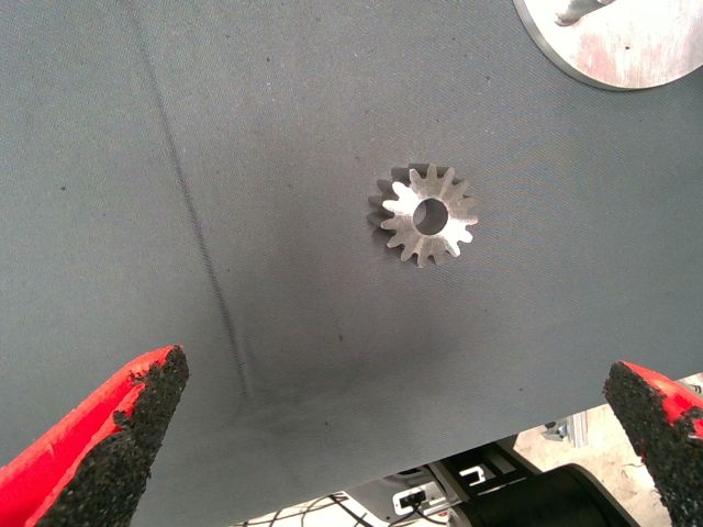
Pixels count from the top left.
The range from the camera to the point at <473, 79> is 18.1 cm.
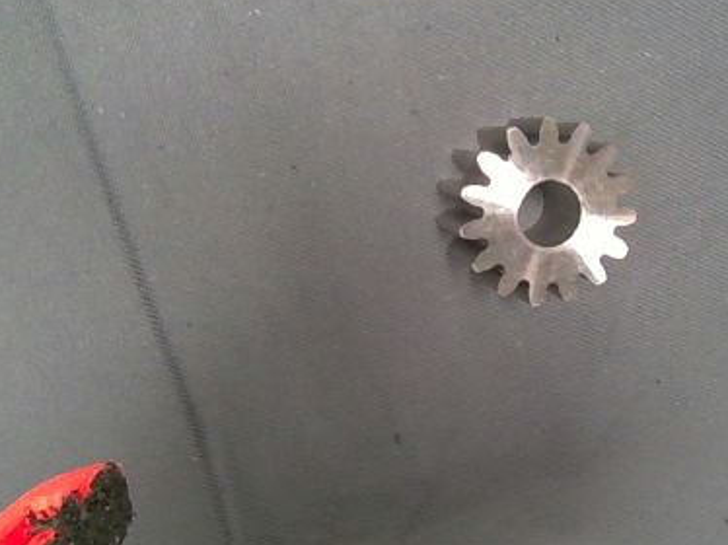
The range from the camera to the point at <398, 255> is 18.1 cm.
